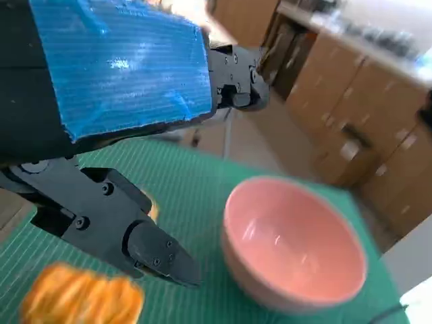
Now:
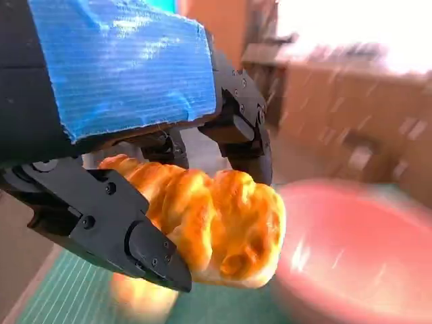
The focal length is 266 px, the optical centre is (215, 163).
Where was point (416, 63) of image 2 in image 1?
out of view
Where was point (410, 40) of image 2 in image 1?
out of view
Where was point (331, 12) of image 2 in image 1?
out of view
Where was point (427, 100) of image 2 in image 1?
out of view
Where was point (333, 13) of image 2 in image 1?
out of view
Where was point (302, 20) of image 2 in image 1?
out of view
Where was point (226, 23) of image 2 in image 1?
out of view
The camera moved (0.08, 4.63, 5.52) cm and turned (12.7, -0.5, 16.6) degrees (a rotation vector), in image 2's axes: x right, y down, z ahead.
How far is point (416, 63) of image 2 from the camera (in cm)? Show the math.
Same point in image 1: out of view, so can't triangulate
Depth by eye ≈ 153.6 cm
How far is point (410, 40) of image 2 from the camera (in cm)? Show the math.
Same point in image 1: out of view, so can't triangulate
Depth by eye ≈ 153.3 cm
